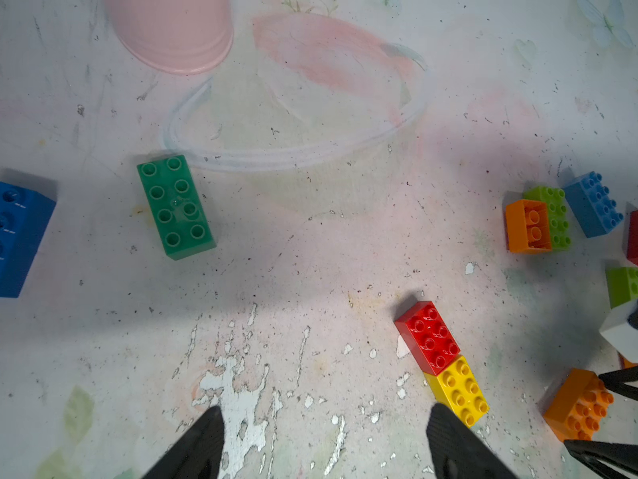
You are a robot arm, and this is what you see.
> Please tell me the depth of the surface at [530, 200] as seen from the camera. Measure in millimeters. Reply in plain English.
Approximately 263 mm.
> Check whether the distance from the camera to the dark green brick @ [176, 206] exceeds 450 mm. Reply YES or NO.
NO.
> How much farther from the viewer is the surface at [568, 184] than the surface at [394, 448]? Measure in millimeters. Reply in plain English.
Estimated 99 mm.
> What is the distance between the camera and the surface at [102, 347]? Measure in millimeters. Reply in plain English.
It's 184 mm away.
